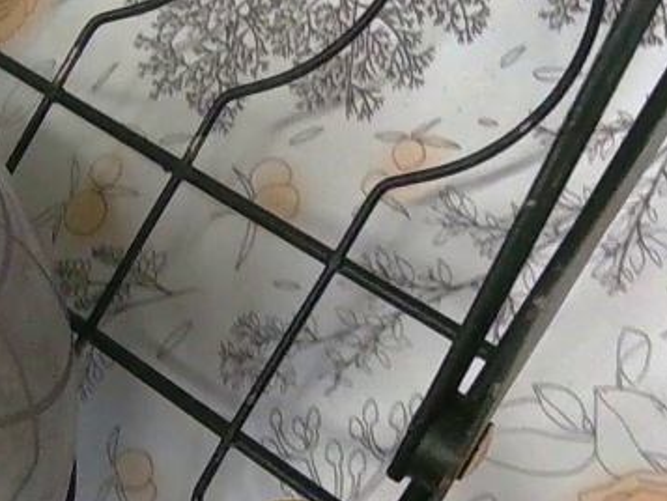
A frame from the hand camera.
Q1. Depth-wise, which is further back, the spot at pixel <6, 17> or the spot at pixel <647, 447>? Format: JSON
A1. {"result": "spot at pixel <6, 17>"}

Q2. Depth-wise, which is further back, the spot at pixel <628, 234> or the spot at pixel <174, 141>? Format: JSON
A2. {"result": "spot at pixel <174, 141>"}

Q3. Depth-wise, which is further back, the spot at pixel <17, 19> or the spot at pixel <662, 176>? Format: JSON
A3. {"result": "spot at pixel <17, 19>"}

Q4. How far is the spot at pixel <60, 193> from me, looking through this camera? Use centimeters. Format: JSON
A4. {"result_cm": 16.8}

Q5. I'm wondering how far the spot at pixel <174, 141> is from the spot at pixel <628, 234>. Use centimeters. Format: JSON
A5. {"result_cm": 9.6}

